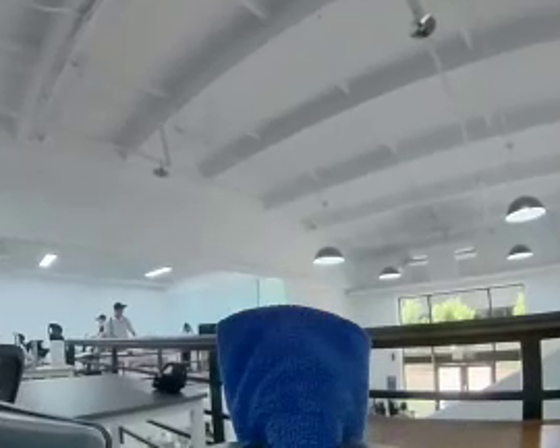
> How far does the camera sit from the spot at pixel <417, 44>, in m?
Around 2.92 m
> Compare the depth of the spot at pixel <554, 102> and the spot at pixel <191, 25>; which is closer to the camera?
The spot at pixel <191, 25>
> the depth at the spot at pixel <401, 179>, in m?
Around 4.96 m
> Say whether the spot at pixel <98, 403> is located less than 2.4 m from the camera that shot this. (yes/no)
Yes
> Measure the spot at pixel <401, 179> to the spot at pixel <98, 403>, straight line. (Unit: m)
Around 4.98 m
> Please identify which of the spot at pixel <198, 343> and the spot at pixel <343, 187> is nearest the camera.
The spot at pixel <198, 343>
> Taking depth into account, what's the distance between the spot at pixel <417, 44> and the spot at pixel <198, 343>, in m?
Around 3.36 m
> Taking depth into account, what's the distance between the spot at pixel <191, 25> and the spot at pixel <343, 187>, in m?
Around 3.35 m
